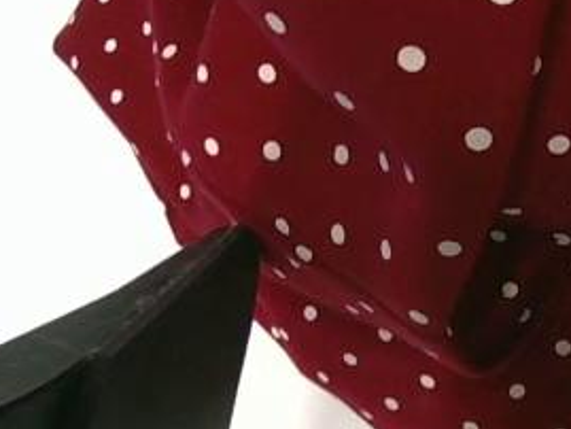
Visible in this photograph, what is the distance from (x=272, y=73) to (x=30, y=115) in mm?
124

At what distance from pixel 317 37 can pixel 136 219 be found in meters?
0.140

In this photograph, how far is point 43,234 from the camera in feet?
0.808

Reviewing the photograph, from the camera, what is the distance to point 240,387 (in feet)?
0.759

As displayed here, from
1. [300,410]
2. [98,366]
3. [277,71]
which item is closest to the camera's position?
[98,366]

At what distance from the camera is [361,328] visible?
0.552 ft

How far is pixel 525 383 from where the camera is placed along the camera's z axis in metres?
0.156

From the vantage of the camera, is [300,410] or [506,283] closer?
[506,283]

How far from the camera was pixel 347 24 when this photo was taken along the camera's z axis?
0.097 metres

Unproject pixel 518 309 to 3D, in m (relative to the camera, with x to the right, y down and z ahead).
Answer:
(0.043, 0.017, 0.149)

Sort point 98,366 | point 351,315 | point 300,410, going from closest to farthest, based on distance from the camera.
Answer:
point 98,366 → point 351,315 → point 300,410

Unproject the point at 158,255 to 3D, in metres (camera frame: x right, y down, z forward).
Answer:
(-0.033, 0.011, 0.231)

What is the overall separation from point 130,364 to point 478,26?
0.182ft

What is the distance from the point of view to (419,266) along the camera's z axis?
12.5cm

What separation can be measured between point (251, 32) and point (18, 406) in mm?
71

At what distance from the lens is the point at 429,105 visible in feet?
0.331

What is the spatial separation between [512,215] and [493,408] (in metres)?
0.053

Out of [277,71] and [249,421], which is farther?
[249,421]

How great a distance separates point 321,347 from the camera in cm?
17.8

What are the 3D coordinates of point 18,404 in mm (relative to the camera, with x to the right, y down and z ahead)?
(-23, 17, 81)

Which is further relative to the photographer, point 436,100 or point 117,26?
point 117,26

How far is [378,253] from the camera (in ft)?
0.432

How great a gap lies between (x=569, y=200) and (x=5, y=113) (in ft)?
0.556
